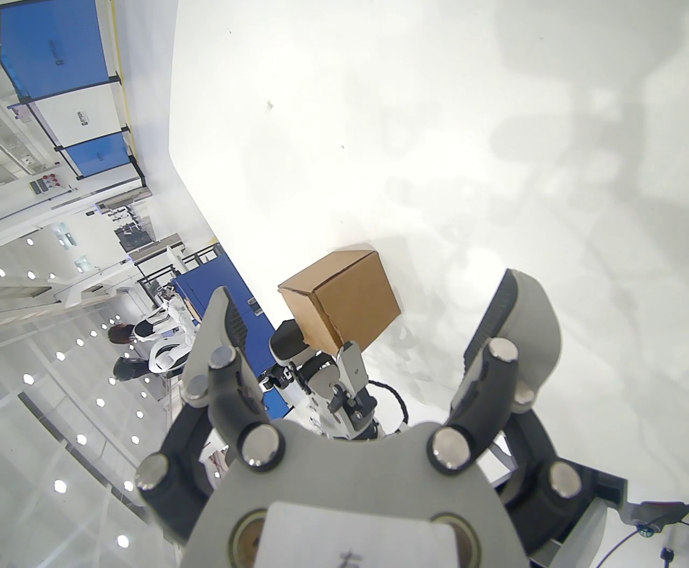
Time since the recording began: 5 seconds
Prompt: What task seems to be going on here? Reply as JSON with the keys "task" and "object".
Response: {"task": "handling a box with robot grippers", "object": "brown cardboard box"}

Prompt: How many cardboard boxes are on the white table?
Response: Just one

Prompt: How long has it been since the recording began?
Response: It has been 5 seconds since the recording began.

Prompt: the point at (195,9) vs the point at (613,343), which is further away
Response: the point at (195,9)

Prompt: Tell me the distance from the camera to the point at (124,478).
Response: approx. 3.960 metres

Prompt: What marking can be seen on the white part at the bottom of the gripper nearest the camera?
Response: It has a small dark symbol or character on it.

